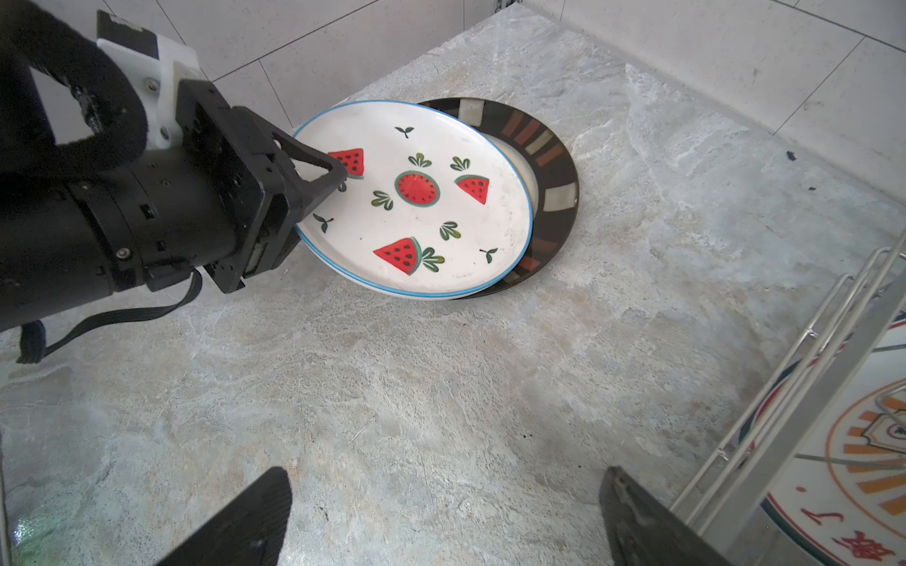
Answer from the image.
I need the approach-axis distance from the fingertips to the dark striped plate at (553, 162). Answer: 260 millimeters
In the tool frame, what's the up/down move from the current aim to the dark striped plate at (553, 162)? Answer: up 65 millimeters
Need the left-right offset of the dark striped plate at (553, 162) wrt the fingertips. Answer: right 114 millimeters
